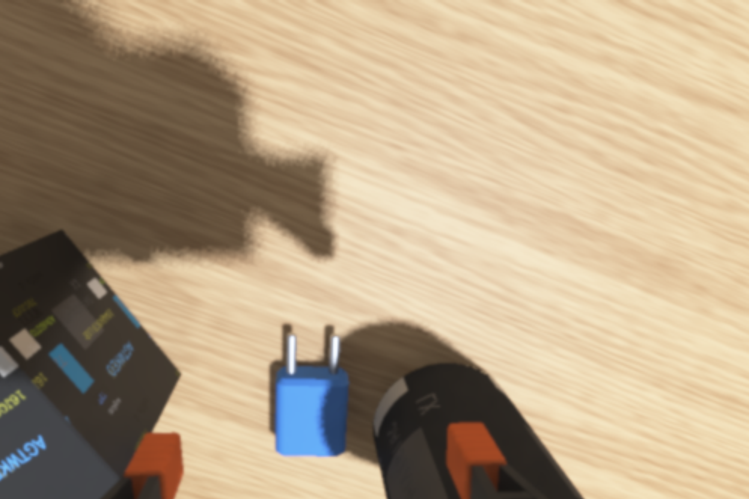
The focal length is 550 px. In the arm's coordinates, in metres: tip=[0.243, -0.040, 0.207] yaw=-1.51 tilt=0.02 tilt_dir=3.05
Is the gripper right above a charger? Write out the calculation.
Charger: at (311, 404)
Going straight down, the gripper lands at: (311, 296)
Error right in the image ~ -0.002 m
Error up in the image ~ -0.044 m
Image right, in the arm's axes = (cos(yaw), sin(yaw)) = (cos(-1.51), sin(-1.51)) = (0.061, -0.998)
Image up, in the arm's axes = (-sin(yaw), cos(yaw)) = (0.998, 0.061)
Move = error right * image right + error up * image up = -0.002 * (0.061, -0.998) + (-0.044) * (0.998, 0.061) = (-0.044, -0.001) m
Goal = tip + move = (0.243, -0.040) + (-0.044, -0.001) = (0.199, -0.041) m
Length of the move = sqrt((-0.044)**2 + (-0.001)**2) = 0.044 m
Lined up (within 0.02 m)? 0.044 >= 0.02, so no
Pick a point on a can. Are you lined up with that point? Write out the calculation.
Can: at (422, 454)
Going straight down, the gripper lands at: (311, 296)
Error right in the image ~ 0.038 m
Error up in the image ~ -0.040 m
Image right, in the arm's axes = (cos(yaw), sin(yaw)) = (cos(-1.51), sin(-1.51)) = (0.061, -0.998)
Image up, in the arm's axes = (-sin(yaw), cos(yaw)) = (0.998, 0.061)
Move = error right * image right + error up * image up = 0.038 * (0.061, -0.998) + (-0.040) * (0.998, 0.061) = (-0.038, -0.040) m
Goal = tip + move = (0.243, -0.040) + (-0.038, -0.040) = (0.205, -0.080) m
Length of the move = sqrt((-0.038)**2 + (-0.040)**2) = 0.055 m
Lined up (within 0.02 m)? 0.055 >= 0.02, so no
